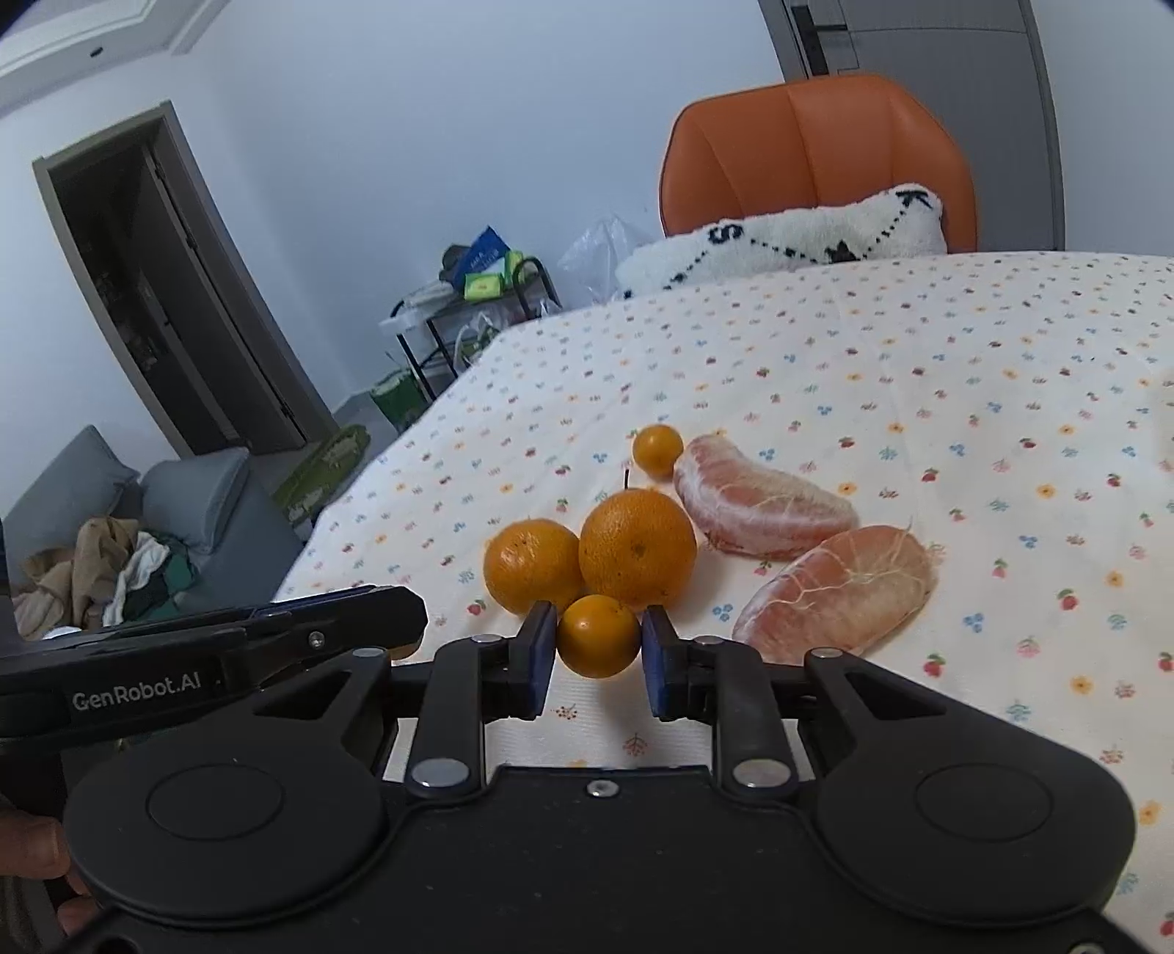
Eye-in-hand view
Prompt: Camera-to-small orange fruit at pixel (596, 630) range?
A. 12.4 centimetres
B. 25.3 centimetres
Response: A

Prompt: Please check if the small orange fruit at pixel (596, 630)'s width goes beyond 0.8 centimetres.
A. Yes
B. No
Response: A

